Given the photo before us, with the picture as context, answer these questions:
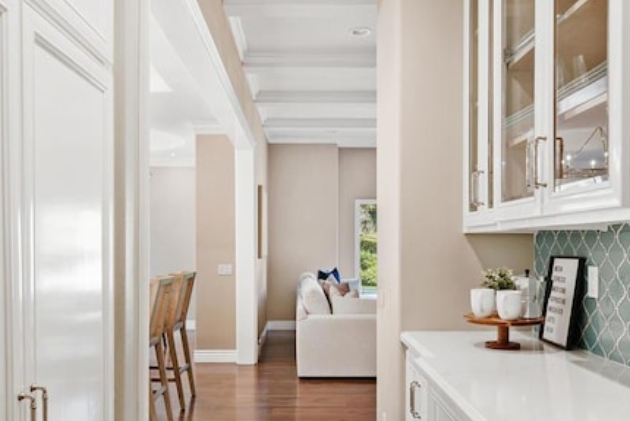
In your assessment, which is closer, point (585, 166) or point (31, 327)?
point (31, 327)

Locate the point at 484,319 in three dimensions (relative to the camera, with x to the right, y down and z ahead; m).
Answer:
(0.64, 0.41, 2.24)

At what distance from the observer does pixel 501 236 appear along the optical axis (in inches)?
105

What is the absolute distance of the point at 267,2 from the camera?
3795 mm

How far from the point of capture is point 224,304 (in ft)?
21.4

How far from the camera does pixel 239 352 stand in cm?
626

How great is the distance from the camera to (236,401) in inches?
187

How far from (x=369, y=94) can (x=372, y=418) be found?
3377 millimetres

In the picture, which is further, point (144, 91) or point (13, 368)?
point (144, 91)

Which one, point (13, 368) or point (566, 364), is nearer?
point (13, 368)

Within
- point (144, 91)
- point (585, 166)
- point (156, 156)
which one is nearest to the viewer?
point (585, 166)

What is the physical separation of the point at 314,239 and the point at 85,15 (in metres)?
7.31

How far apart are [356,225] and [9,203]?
8056mm

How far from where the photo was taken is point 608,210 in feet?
4.72

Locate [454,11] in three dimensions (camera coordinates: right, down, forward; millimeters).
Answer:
(623, -885, 2721)

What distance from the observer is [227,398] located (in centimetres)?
485

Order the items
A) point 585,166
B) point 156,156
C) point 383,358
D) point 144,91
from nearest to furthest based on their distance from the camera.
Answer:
1. point 585,166
2. point 144,91
3. point 383,358
4. point 156,156

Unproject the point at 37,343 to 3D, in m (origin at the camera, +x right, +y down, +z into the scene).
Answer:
(-0.57, 0.28, 1.19)

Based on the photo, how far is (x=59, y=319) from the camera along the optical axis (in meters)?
1.30

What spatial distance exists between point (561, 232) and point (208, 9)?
2153mm

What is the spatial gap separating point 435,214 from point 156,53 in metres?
2.72

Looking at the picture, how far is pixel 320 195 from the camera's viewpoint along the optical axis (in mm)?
8751

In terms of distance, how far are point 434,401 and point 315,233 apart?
6837 mm
